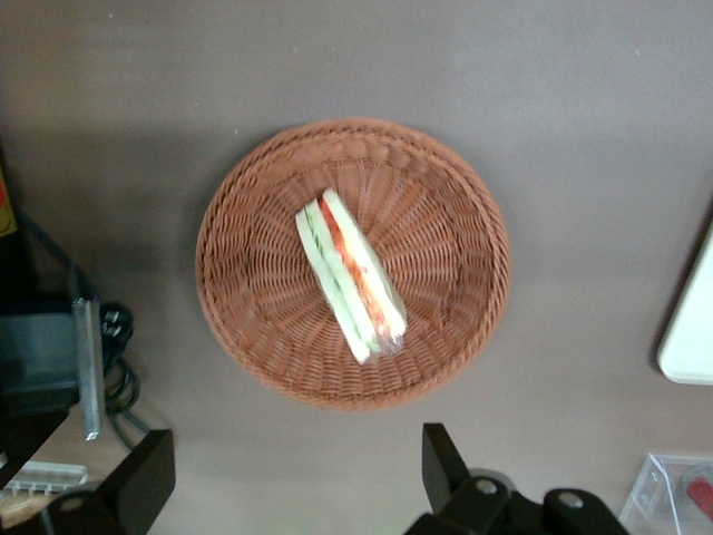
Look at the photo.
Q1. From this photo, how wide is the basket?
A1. Approx. 28.9 cm.

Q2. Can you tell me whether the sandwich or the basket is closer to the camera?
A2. The sandwich.

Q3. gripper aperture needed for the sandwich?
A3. Approx. 5.3 cm.

